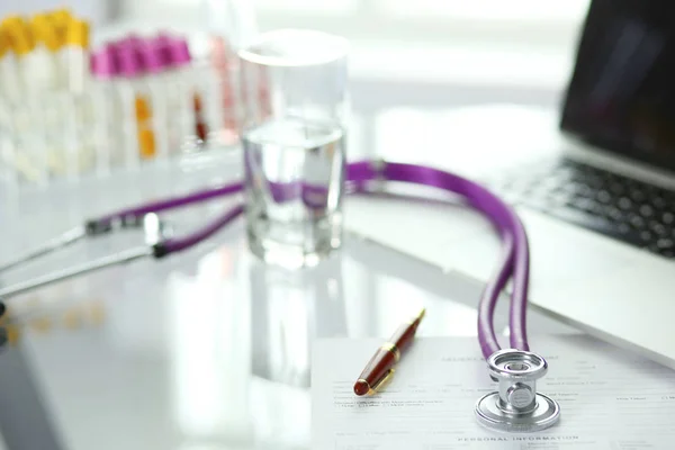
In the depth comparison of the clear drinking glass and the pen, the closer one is the pen.
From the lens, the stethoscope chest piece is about 0.820 meters away.
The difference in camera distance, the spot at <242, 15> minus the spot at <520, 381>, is 0.447 meters.
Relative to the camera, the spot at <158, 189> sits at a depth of 1.162 meters.
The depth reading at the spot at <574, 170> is 1.163 meters.
